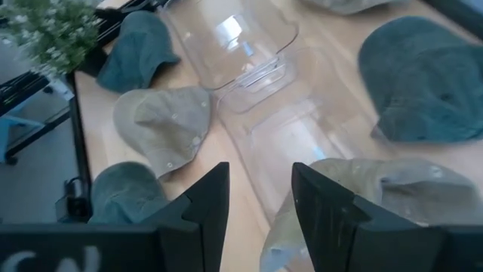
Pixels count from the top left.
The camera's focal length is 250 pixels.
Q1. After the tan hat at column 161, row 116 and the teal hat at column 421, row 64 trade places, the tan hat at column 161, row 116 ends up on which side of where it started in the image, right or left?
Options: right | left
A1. right

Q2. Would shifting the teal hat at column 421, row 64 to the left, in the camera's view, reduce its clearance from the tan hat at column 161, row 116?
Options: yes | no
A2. yes

